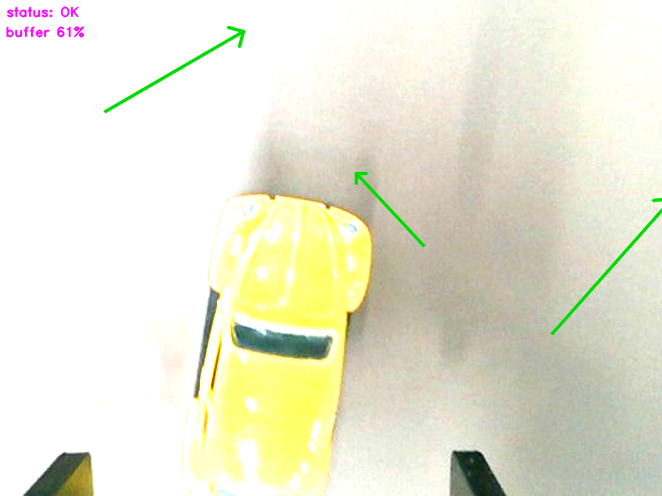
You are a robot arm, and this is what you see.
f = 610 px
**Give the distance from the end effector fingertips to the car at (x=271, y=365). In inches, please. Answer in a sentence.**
From the end effector fingertips to the car at (x=271, y=365) it is 1.0 inches.

